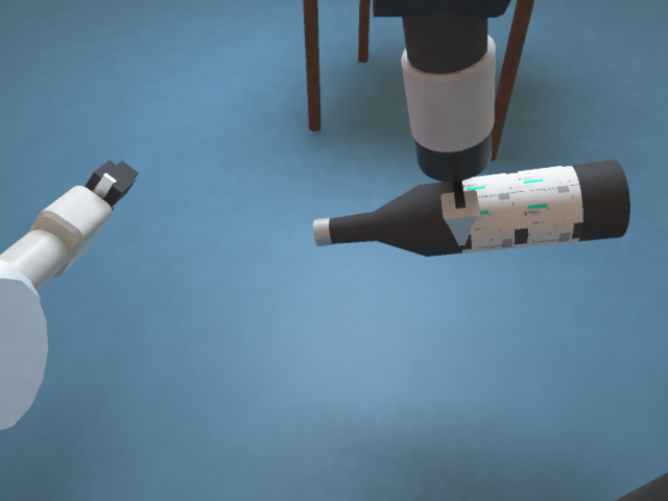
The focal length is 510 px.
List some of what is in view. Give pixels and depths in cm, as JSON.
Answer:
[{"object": "bottle", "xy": [504, 212], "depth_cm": 48.6}]

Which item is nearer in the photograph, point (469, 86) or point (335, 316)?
point (469, 86)

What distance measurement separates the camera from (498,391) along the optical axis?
658 millimetres

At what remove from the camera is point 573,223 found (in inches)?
18.87

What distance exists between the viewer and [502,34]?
5.038 ft

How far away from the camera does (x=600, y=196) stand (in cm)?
46.9

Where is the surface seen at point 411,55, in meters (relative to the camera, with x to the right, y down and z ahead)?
(0.056, -0.140, 0.371)

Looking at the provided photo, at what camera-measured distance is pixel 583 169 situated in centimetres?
48.5

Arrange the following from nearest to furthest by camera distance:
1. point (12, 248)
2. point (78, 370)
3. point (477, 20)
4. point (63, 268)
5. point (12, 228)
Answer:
1. point (477, 20)
2. point (12, 248)
3. point (63, 268)
4. point (78, 370)
5. point (12, 228)

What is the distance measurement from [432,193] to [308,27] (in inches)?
24.37

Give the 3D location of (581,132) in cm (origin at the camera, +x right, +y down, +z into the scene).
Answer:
(54.1, -25.9, 112.4)

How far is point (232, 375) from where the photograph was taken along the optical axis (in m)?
0.679

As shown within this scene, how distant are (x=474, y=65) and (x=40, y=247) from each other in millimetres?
384

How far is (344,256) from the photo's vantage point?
2.766 feet

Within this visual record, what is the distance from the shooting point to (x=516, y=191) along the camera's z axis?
0.487 metres

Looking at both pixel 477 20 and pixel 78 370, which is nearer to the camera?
pixel 477 20

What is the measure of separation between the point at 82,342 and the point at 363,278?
416 millimetres

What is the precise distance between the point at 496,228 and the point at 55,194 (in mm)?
836
